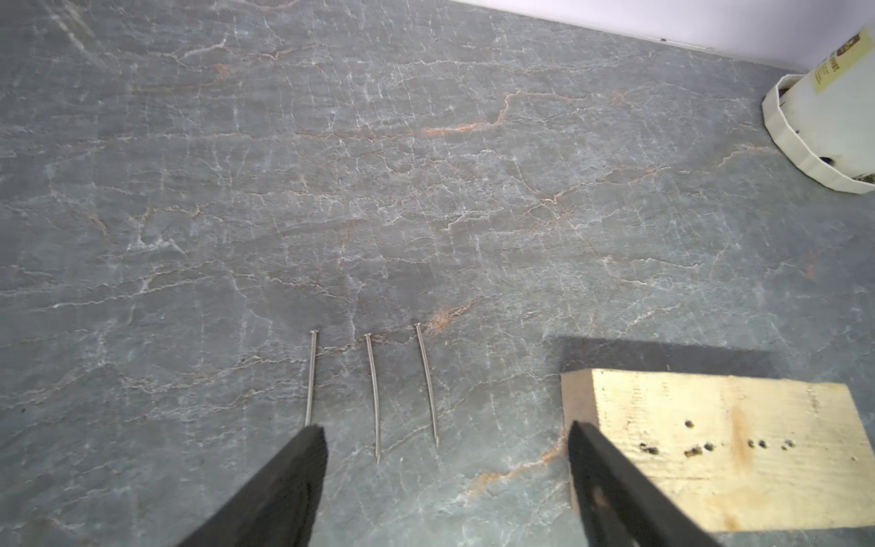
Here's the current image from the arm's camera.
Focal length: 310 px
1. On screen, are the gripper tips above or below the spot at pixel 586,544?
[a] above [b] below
a
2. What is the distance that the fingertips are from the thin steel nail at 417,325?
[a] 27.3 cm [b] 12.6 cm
b
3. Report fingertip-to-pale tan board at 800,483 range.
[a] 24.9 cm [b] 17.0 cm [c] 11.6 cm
a
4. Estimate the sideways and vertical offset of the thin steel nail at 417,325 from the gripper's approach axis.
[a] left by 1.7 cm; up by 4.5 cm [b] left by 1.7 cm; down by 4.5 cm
b
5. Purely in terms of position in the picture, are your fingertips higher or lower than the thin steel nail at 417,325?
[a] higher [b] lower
b
